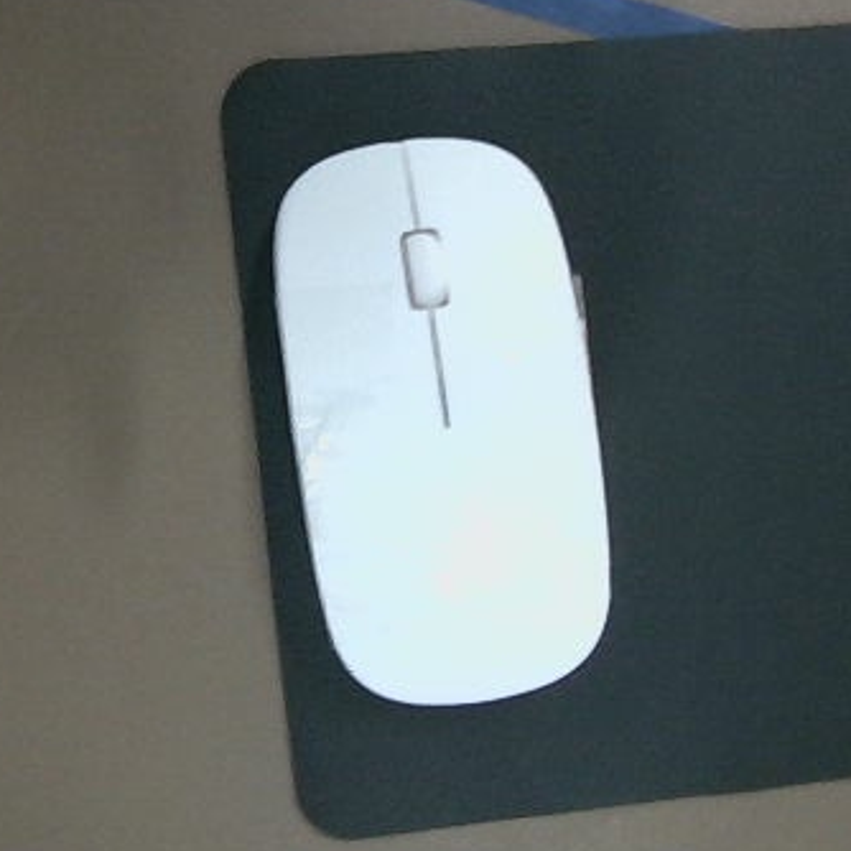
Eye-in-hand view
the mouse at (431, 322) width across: 6.0 centimetres.
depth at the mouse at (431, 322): 23.3 centimetres.
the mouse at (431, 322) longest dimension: 11.3 centimetres.
